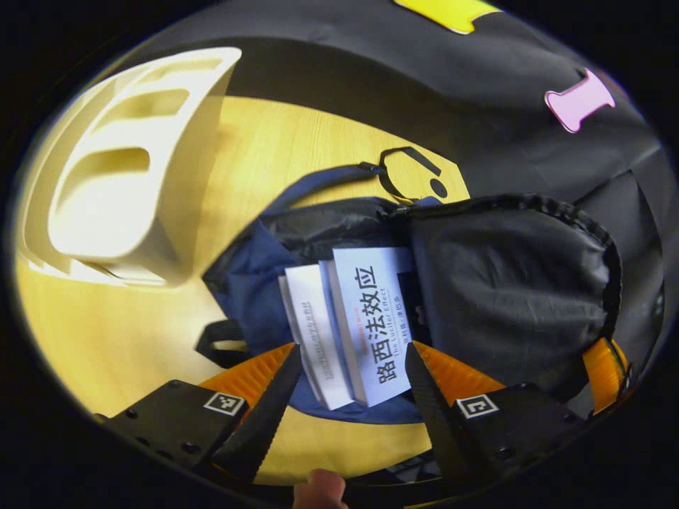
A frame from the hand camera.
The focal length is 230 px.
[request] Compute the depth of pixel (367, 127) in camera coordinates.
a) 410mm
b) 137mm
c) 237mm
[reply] a
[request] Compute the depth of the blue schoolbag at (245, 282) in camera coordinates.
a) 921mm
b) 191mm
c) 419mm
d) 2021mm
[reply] b
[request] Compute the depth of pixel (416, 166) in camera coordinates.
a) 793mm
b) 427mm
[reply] b
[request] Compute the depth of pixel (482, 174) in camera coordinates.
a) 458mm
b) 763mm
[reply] a
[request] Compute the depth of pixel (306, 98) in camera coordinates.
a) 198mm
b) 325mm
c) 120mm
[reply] b
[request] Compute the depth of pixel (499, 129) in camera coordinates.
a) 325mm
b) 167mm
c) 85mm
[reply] a
